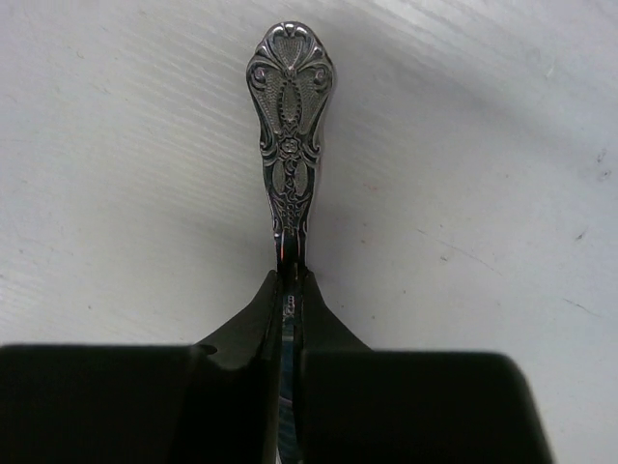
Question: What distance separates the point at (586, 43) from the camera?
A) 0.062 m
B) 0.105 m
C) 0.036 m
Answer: B) 0.105 m

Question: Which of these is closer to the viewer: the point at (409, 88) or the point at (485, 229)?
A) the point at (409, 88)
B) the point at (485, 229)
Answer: A) the point at (409, 88)

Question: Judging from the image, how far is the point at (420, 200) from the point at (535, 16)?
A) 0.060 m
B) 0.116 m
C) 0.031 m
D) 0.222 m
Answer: A) 0.060 m

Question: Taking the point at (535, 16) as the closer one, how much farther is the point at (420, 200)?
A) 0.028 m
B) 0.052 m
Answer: A) 0.028 m

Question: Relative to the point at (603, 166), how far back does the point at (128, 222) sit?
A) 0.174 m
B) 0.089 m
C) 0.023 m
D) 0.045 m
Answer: C) 0.023 m

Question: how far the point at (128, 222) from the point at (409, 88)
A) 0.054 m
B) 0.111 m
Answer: B) 0.111 m

